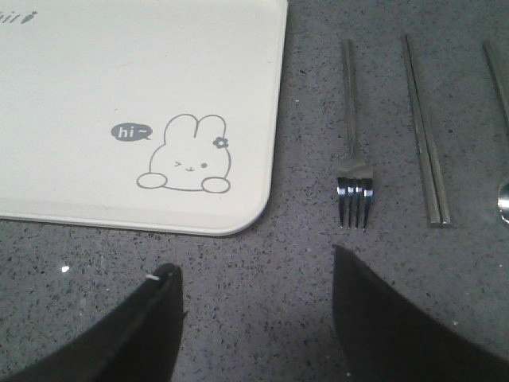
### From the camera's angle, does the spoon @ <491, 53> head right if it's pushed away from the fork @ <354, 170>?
yes

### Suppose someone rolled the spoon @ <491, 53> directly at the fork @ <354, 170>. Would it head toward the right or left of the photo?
left

